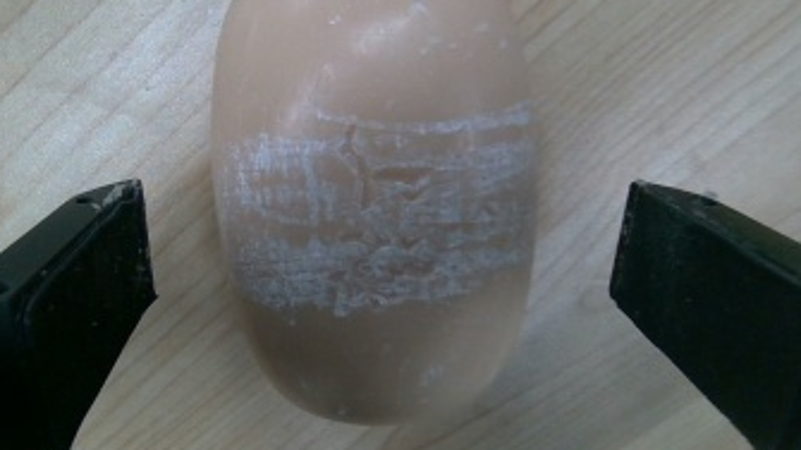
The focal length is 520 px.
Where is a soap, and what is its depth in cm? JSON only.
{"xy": [374, 125], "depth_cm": 7.1}
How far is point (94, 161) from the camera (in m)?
0.11
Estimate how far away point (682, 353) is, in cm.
8.0
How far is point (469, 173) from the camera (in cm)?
7.4
